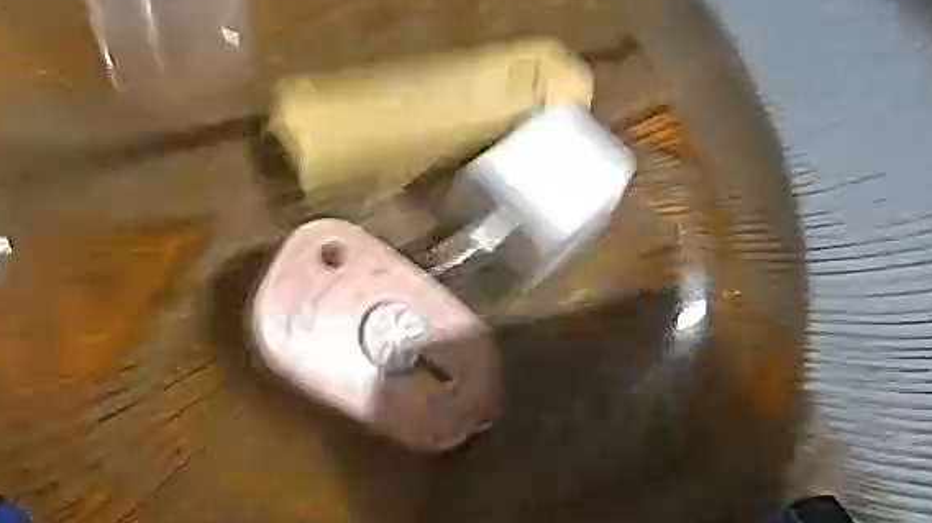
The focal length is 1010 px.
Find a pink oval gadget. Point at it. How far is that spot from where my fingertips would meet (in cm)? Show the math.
Where the fingertips would meet: pixel (387, 491), depth ≈ 13.1 cm
Pink oval gadget: pixel (350, 322), depth ≈ 20.7 cm
Forward = object depth - fingertip depth = 20.7 - 13.1 = 7.6 cm
Right of the fingertips ≈ -0.8 cm
Down from the fingertips ≈ -1.6 cm
Straight-line distance = √(forward² + right² + down²) = √(7.6² + (-0.8)² + (-1.6)²) = 7.8 cm
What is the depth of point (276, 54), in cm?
24.6
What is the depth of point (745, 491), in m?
0.232
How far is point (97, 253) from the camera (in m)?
0.212
